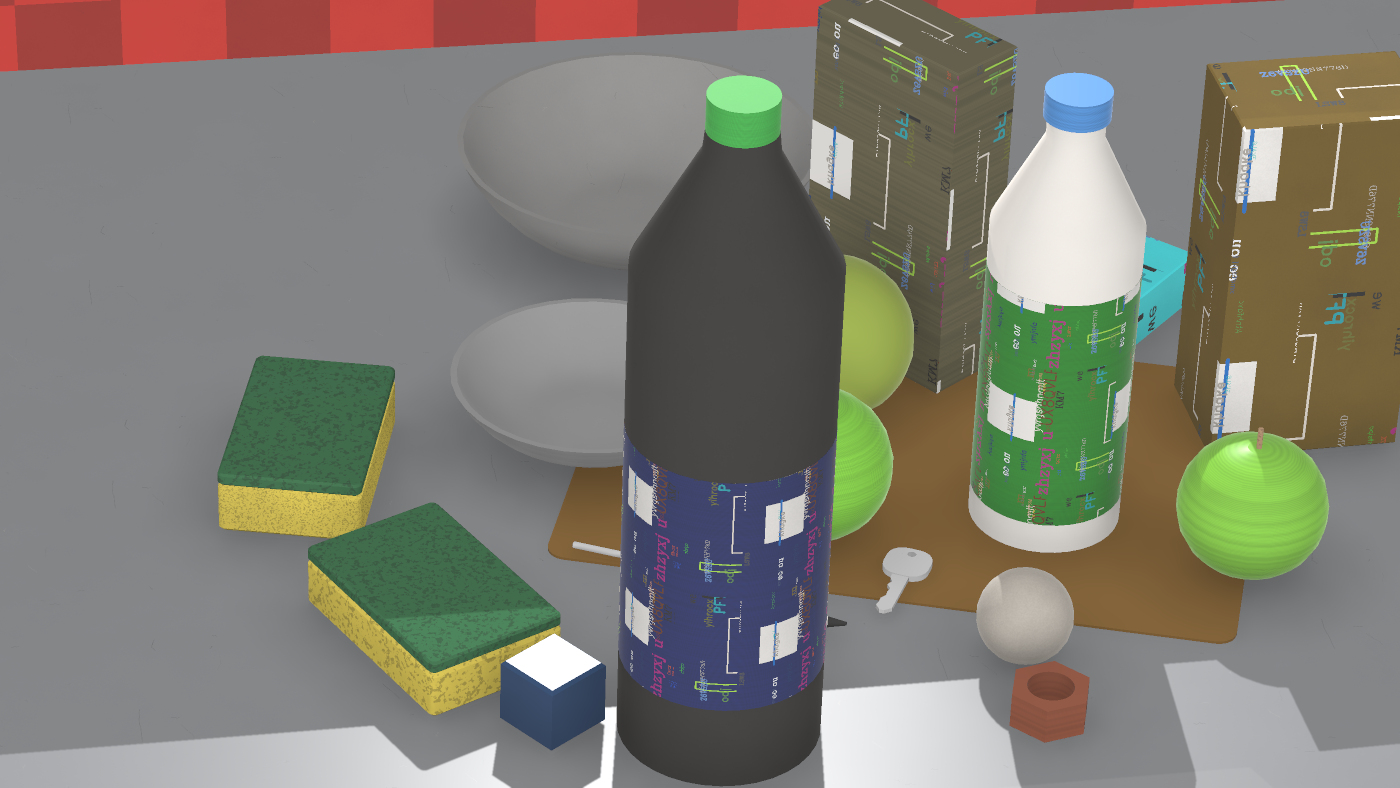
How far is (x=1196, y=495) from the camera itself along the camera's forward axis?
211.2cm

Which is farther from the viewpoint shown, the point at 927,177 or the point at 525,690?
the point at 927,177

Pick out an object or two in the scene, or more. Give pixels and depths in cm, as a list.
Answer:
- key (902, 573): 212.8 cm
- nut (1049, 701): 203.0 cm

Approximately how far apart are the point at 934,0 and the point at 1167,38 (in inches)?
6.76

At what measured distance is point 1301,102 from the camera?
7.032ft

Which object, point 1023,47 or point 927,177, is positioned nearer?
point 927,177

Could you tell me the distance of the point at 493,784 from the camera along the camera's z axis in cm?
199.8

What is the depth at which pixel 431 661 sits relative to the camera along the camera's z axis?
2020 millimetres

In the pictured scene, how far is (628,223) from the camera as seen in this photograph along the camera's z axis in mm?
2374

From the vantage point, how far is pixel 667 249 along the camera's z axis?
1.884 m

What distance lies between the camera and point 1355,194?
2.151 meters

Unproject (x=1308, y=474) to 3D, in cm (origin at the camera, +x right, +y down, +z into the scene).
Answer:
(27.1, 3.6, 211.1)

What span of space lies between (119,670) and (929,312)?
433 millimetres

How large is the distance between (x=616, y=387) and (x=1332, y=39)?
20.93 inches

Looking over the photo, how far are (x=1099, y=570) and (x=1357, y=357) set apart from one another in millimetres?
170

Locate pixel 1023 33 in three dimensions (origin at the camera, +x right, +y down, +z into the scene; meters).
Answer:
(0.175, -0.195, 2.559)

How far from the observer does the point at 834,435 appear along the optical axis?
6.375 ft

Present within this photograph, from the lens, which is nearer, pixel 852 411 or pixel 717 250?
pixel 717 250
